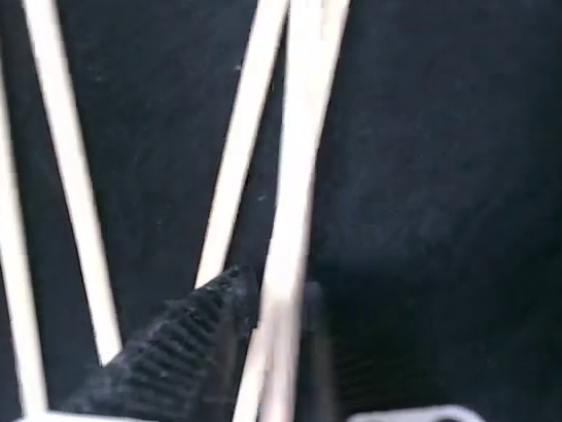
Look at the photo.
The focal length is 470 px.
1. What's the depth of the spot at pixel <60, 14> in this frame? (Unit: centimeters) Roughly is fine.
11 centimeters
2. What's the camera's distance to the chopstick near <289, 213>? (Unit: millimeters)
116 millimeters
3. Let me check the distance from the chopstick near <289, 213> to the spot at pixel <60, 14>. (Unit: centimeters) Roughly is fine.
7 centimeters
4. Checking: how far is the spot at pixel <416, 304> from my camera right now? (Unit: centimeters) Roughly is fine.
12 centimeters
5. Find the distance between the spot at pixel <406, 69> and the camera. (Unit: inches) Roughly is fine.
4 inches
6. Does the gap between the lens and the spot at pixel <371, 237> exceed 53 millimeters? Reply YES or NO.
YES
